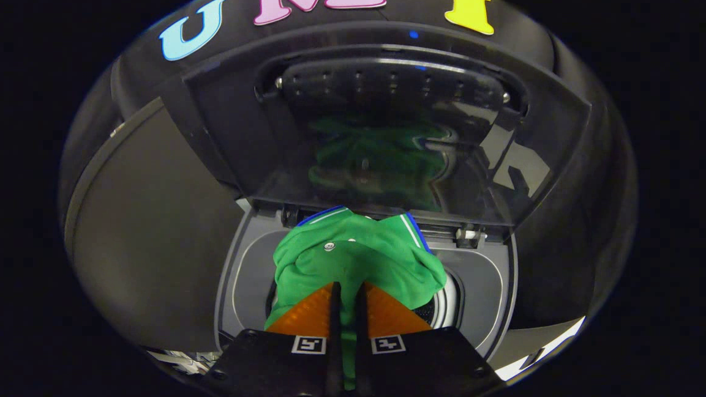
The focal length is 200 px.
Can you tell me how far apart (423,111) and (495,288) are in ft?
0.805

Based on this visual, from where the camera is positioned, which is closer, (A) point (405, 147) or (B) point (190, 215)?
(A) point (405, 147)

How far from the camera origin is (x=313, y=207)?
244 mm

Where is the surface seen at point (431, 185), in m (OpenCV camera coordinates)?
(0.073, -0.014, 0.177)

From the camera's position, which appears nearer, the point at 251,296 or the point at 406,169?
the point at 406,169

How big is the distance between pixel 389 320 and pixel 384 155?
13.6 centimetres

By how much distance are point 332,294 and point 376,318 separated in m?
0.039

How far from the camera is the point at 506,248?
209 millimetres

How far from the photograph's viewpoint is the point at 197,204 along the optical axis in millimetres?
209

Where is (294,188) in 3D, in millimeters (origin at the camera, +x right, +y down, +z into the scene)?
(-67, -14, 221)

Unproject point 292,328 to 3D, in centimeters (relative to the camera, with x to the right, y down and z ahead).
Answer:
(-2.9, 7.2, 7.4)

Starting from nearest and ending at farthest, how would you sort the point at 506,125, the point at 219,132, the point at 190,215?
the point at 506,125 < the point at 219,132 < the point at 190,215

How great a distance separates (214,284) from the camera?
0.229 meters

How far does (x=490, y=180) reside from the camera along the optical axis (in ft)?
0.502

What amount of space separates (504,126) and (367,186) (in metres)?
0.141

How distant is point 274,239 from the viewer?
0.252 metres

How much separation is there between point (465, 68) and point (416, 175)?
0.373 feet

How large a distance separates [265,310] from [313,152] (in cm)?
26.3

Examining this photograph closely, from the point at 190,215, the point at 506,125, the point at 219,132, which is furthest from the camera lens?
the point at 190,215

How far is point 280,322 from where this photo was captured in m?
0.078

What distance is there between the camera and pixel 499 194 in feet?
0.534

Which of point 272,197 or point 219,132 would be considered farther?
point 272,197

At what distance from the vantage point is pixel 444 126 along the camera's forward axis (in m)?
0.125
